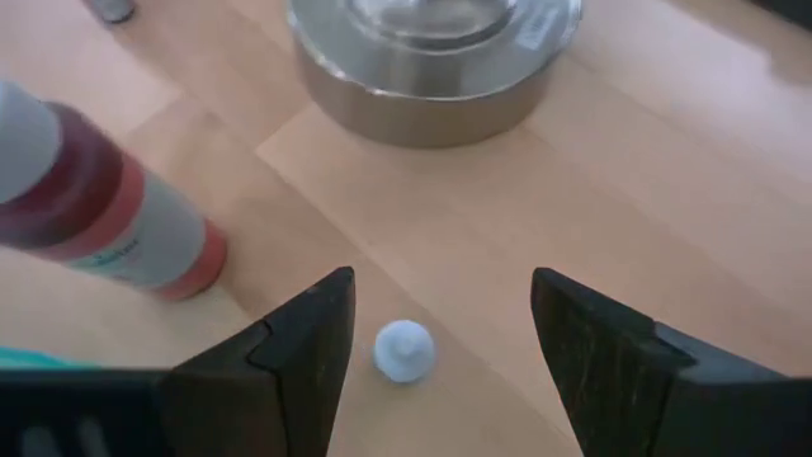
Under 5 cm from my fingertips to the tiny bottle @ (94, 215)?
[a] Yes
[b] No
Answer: b
